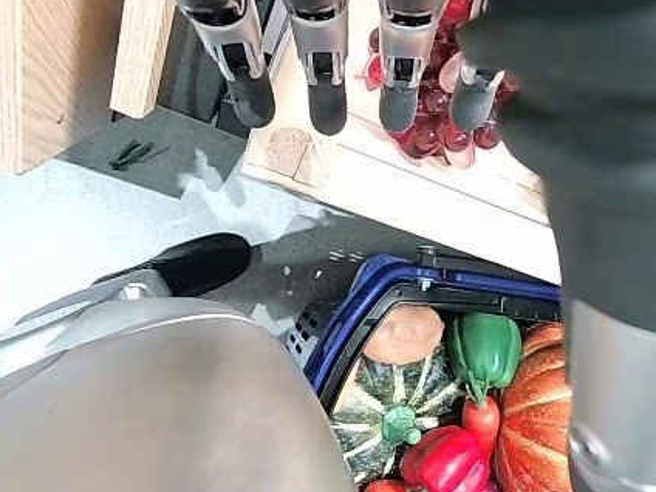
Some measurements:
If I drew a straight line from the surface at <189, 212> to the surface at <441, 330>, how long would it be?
38.5 centimeters
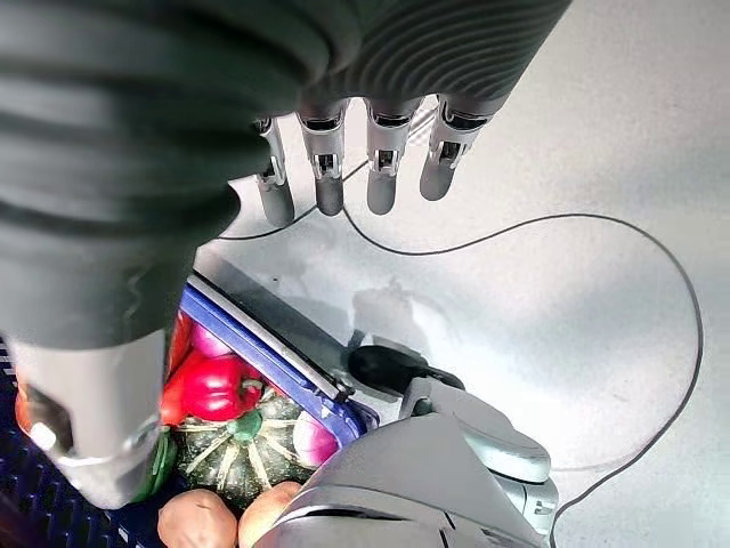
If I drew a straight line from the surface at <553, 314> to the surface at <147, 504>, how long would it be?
65.3 centimeters
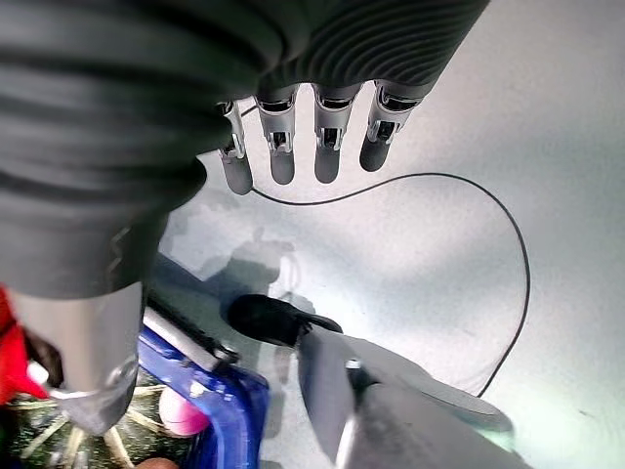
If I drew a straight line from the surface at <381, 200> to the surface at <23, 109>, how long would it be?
59.0 centimeters
